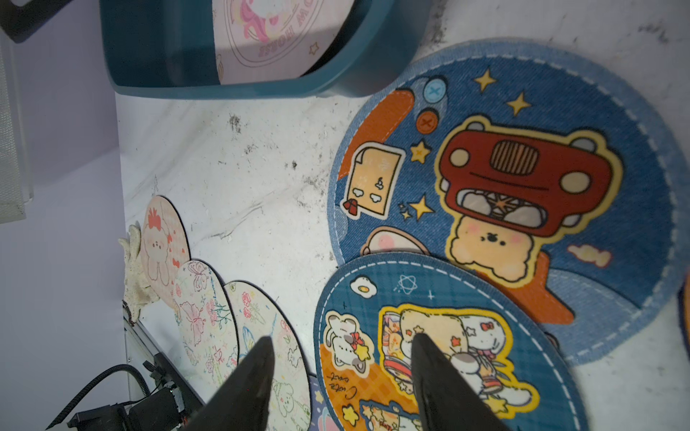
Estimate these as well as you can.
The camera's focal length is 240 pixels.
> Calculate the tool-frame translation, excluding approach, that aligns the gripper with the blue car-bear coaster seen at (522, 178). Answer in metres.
The alignment correction needed for the blue car-bear coaster seen at (522, 178) in the gripper frame is 0.096 metres to the right and 0.045 metres up.
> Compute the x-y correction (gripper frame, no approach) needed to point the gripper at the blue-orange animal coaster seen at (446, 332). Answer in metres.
Shift 0.069 metres to the right and 0.050 metres down.
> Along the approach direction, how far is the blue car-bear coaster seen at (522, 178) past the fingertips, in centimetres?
About 6.1 centimetres, forward only.
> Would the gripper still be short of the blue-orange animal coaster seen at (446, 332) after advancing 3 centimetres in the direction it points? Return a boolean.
true
